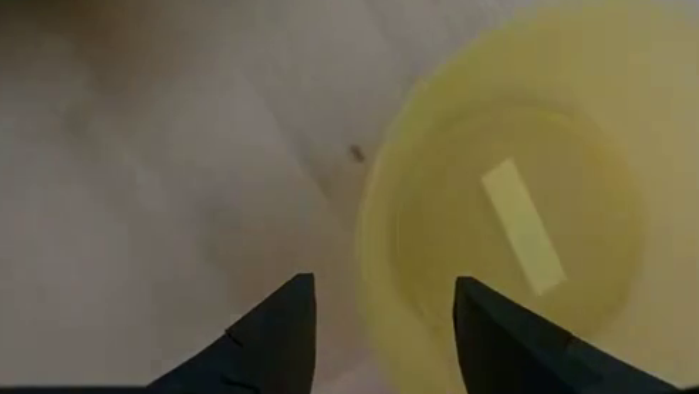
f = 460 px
depth of the spot at pixel x=6, y=110 ... 13.8 centimetres
estimated depth of the spot at pixel x=316, y=101 ... 14.8 centimetres
estimated 3D distance, the spot at pixel x=604, y=105 to the spot at pixel x=225, y=47 ... 12.6 centimetres
